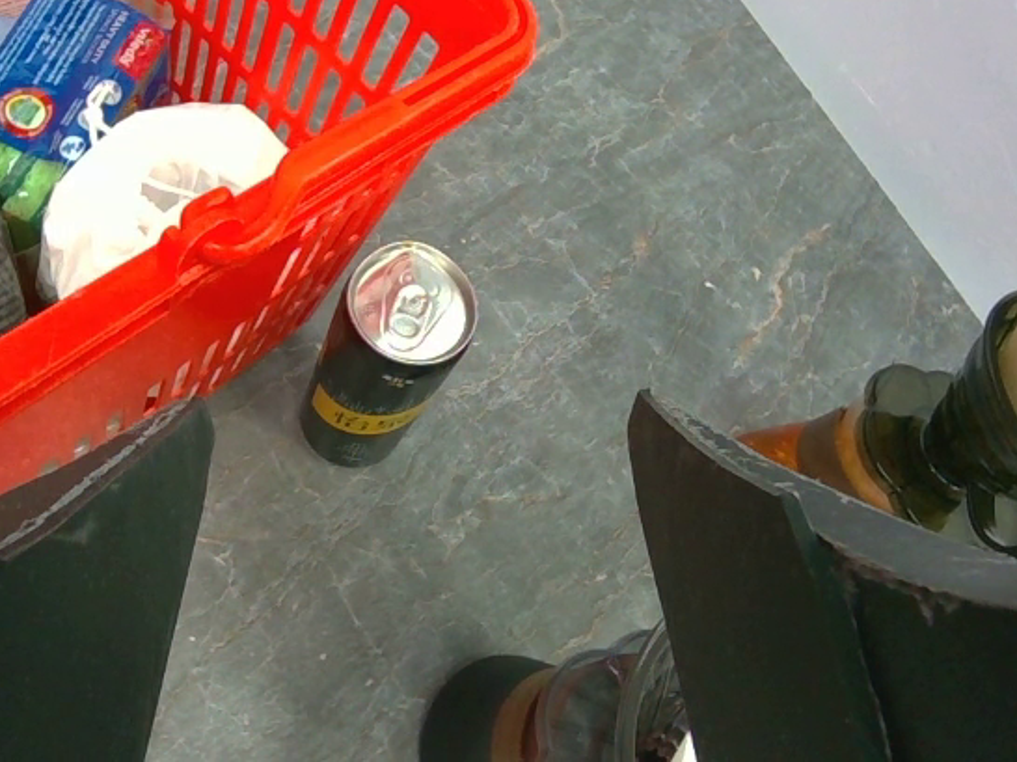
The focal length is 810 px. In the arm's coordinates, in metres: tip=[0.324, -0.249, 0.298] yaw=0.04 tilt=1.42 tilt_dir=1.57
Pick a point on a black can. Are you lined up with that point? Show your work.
Black can: at (403, 325)
Spot straight below the gripper: (262, 643)
Error right in the picture ≈ 0.030 m
Error up in the picture ≈ 0.099 m
Picture right, in the arm's axes = (cos(yaw), sin(yaw)) = (cos(0.04), sin(0.04)) = (0.999, 0.040)
Picture up, in the arm's axes = (-sin(yaw), cos(yaw)) = (-0.040, 0.999)
Move = error right × picture right + error up × picture up = 0.030 × (0.999, 0.040) + 0.099 × (-0.040, 0.999) = (0.026, 0.100) m
Goal = tip + move = (0.324, -0.249) + (0.026, 0.100) = (0.350, -0.149) m
Distance to move = √(0.026² + 0.100²) = 0.103 m
Lined up (within 0.02 m)? 0.103 ≥ 0.02, so no
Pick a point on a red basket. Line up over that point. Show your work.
Red basket: at (459, 21)
Spot straight below the gripper: (262, 643)
Error right in the picture ≈ 0.029 m
Error up in the picture ≈ 0.179 m
Picture right, in the arm's axes = (cos(yaw), sin(yaw)) = (cos(0.04), sin(0.04)) = (0.999, 0.040)
Picture up, in the arm's axes = (-sin(yaw), cos(yaw)) = (-0.040, 0.999)
Move = error right × picture right + error up × picture up = 0.029 × (0.999, 0.040) + 0.179 × (-0.040, 0.999) = (0.022, 0.180) m
Goal = tip + move = (0.324, -0.249) + (0.022, 0.180) = (0.346, -0.069) m
Distance to move = √(0.022² + 0.180²) = 0.181 m
Already lined up (within 0.02 m)? 0.181 ≥ 0.02, so no
